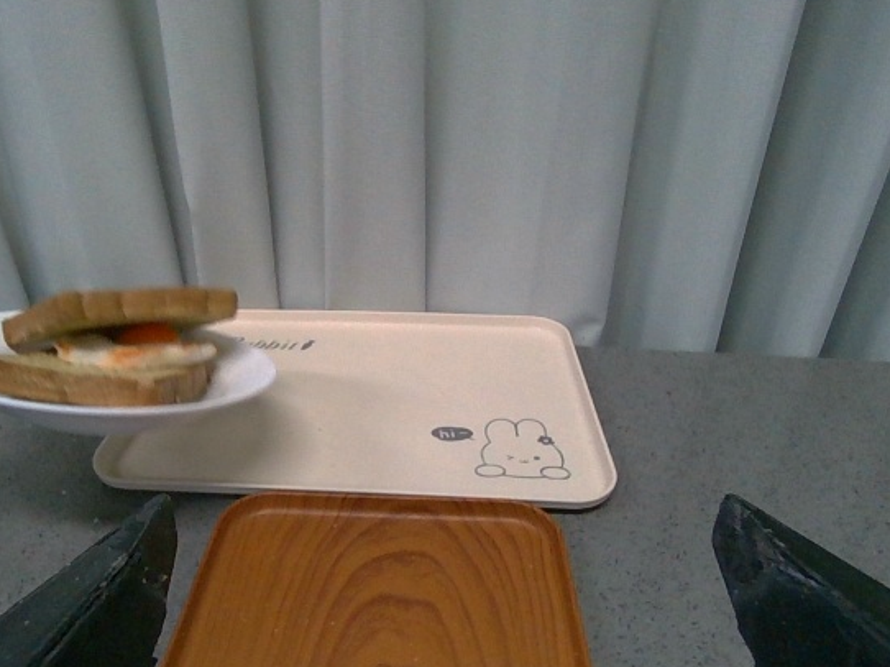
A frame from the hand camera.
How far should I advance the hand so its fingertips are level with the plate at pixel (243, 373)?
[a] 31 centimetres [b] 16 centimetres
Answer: a
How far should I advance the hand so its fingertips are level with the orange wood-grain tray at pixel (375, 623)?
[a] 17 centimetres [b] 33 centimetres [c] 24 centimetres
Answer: a
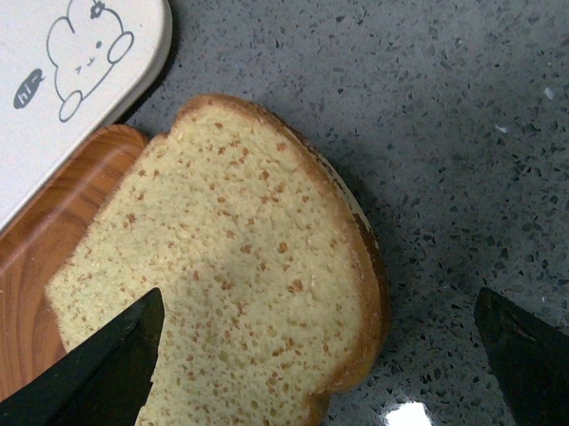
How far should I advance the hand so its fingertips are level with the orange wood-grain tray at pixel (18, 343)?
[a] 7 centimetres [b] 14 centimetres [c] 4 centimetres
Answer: a
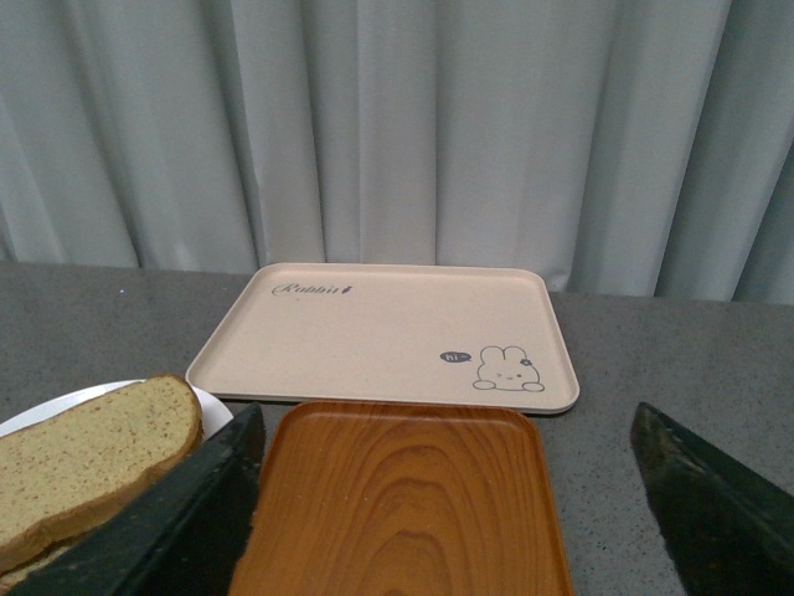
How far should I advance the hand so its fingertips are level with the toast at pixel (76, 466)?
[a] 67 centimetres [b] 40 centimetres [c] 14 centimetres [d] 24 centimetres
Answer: c
